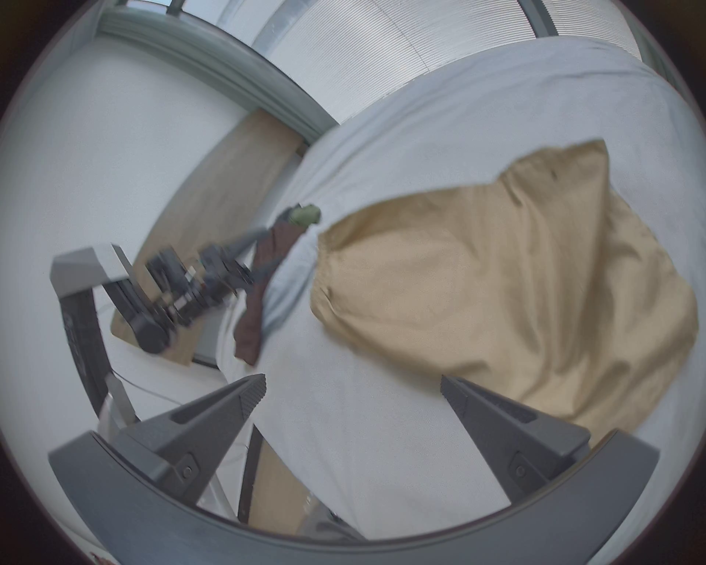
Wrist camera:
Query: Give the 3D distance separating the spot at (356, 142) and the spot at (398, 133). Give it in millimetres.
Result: My estimate is 229 mm.
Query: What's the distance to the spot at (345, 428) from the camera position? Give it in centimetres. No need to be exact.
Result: That's 20 cm.
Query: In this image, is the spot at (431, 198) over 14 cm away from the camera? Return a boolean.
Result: true
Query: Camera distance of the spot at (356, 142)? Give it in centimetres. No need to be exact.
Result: Close to 59 cm.
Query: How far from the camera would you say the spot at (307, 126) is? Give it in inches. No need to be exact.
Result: The spot at (307, 126) sits about 40 in away.
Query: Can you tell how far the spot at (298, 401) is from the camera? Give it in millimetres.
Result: Somewhere near 275 mm.
